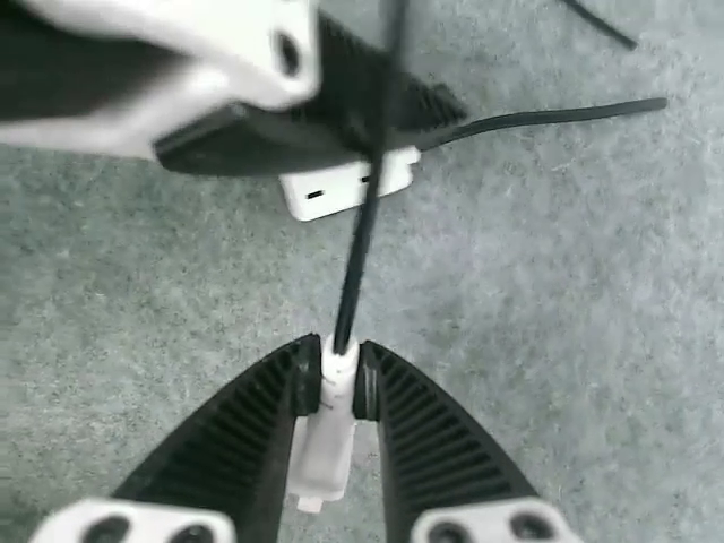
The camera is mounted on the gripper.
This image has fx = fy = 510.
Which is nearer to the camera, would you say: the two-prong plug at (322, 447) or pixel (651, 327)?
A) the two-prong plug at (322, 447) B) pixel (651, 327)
A
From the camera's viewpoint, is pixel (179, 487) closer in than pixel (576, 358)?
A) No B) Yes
B
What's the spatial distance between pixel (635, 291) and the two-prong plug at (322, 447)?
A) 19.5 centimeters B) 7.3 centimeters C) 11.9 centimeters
A
